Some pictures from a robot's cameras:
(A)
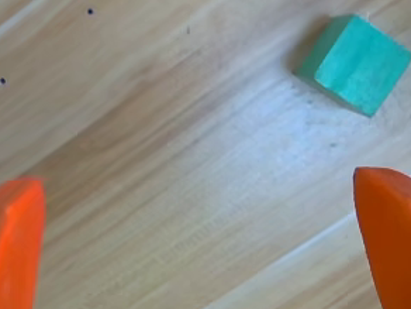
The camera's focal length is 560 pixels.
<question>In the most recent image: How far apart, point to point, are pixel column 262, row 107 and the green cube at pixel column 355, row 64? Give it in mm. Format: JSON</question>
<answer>{"value_mm": 64}</answer>
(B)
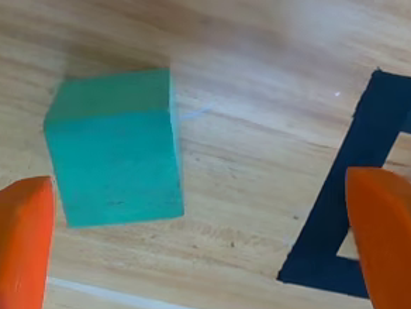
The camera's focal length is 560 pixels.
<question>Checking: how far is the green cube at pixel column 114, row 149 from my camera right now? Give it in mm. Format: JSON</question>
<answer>{"value_mm": 174}</answer>
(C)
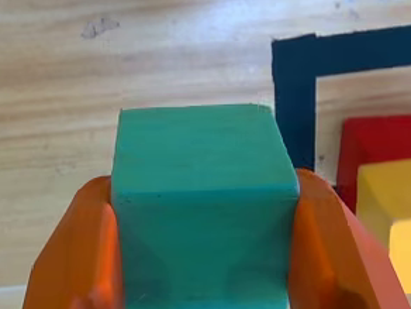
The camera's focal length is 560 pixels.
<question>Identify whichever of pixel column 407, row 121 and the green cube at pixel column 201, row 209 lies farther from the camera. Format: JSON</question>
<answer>{"value": "pixel column 407, row 121"}</answer>
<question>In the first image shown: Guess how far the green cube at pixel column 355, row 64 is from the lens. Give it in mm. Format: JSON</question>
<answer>{"value_mm": 300}</answer>
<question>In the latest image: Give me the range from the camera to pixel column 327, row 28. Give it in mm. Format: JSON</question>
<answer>{"value_mm": 255}</answer>
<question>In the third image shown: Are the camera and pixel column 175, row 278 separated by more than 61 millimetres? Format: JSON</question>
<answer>{"value": true}</answer>
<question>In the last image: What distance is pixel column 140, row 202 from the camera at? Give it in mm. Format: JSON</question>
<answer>{"value_mm": 120}</answer>
